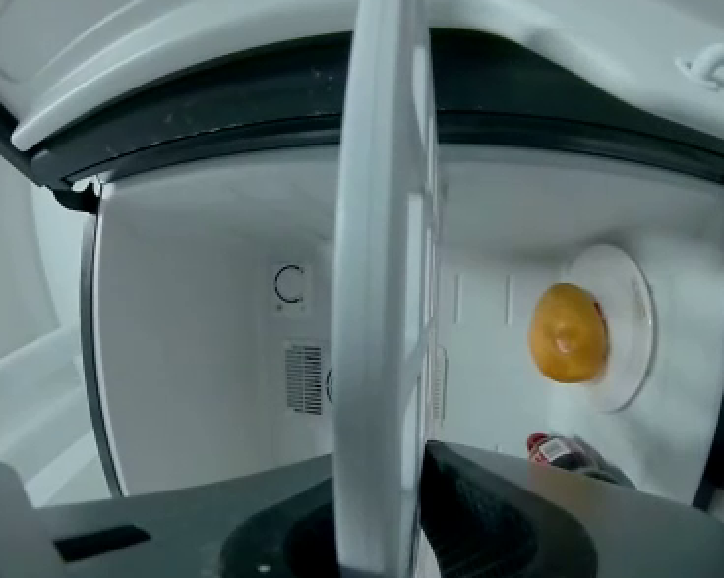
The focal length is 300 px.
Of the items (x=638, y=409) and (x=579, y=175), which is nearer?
(x=579, y=175)

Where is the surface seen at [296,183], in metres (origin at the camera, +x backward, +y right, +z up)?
(-0.171, -0.040, 0.061)

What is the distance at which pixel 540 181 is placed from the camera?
0.14m

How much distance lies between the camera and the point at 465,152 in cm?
12.2

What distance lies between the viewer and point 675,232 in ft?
0.41

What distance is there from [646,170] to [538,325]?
16.1cm

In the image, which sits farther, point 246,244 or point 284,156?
point 246,244

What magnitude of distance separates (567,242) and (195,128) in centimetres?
27.9

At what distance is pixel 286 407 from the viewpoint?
0.38m

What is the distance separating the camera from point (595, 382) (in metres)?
0.20

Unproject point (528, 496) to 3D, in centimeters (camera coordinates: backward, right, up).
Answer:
(-5.7, 4.0, -5.3)

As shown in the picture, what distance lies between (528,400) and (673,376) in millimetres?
191

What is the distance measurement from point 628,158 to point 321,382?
0.37 metres

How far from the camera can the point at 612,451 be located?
0.546ft

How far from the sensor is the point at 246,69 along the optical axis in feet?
0.27

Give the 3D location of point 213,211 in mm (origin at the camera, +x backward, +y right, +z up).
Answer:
(-215, -112, 58)

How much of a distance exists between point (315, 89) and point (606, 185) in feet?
0.48

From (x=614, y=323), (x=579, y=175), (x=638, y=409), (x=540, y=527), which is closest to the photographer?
(x=540, y=527)

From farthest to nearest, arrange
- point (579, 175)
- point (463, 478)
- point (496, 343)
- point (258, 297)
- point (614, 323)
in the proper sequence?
1. point (258, 297)
2. point (496, 343)
3. point (614, 323)
4. point (579, 175)
5. point (463, 478)

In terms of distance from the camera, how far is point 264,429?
0.38 meters

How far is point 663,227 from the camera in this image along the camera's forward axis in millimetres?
135

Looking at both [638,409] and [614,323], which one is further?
[614,323]

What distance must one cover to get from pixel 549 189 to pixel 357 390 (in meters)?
0.15
